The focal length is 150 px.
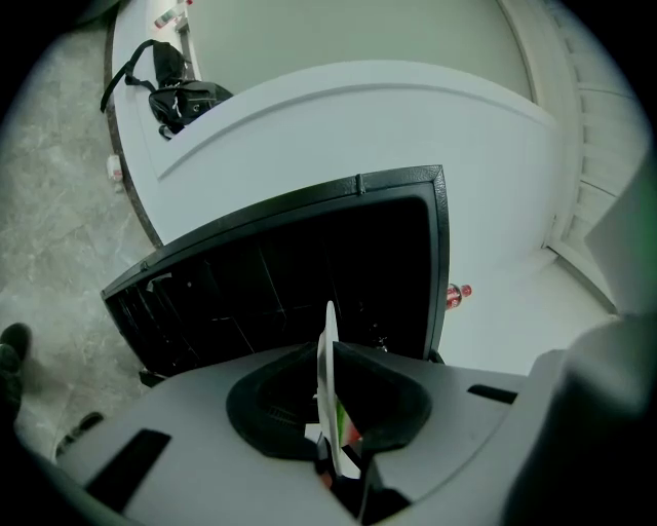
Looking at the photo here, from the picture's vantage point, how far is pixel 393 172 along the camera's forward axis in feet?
0.462

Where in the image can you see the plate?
(326, 360)
